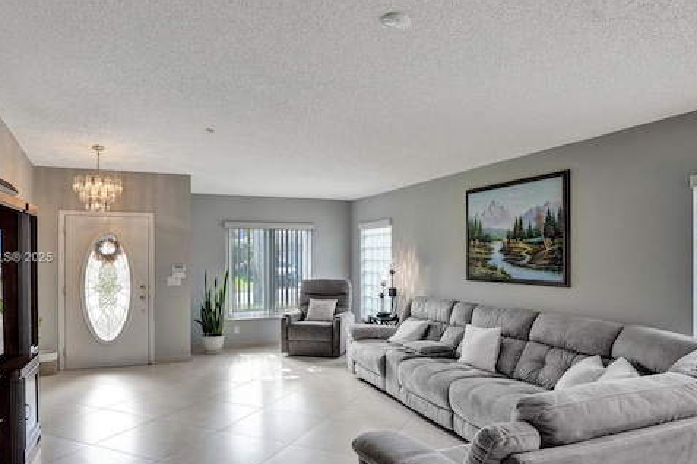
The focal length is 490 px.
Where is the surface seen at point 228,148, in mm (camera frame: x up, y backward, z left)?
(808, -4767, 1167)

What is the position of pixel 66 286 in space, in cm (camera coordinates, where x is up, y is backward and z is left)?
(-69, -597, 352)

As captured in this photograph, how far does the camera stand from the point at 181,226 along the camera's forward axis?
6515mm

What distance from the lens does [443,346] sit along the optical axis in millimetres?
5093

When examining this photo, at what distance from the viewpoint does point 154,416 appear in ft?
14.0

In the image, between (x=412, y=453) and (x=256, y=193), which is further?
(x=256, y=193)

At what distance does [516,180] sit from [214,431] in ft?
12.3

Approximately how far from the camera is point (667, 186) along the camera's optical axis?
371cm

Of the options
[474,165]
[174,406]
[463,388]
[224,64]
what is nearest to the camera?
[224,64]

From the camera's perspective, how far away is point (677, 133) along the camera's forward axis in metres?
3.66

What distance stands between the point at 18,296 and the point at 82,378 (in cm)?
259

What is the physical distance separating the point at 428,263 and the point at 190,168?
129 inches

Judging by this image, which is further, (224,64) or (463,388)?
(463,388)

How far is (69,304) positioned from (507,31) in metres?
5.86

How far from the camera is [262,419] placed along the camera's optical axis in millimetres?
4262

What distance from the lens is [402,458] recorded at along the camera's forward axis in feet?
6.91

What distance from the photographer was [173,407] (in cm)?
453

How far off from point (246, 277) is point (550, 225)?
16.5 feet

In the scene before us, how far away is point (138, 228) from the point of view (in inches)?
249

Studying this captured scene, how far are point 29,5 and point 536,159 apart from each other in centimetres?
426

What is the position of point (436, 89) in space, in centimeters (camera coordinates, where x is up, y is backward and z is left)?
(89, -314, -55)

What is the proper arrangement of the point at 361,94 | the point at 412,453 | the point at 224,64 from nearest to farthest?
the point at 412,453 < the point at 224,64 < the point at 361,94

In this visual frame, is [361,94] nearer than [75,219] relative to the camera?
Yes
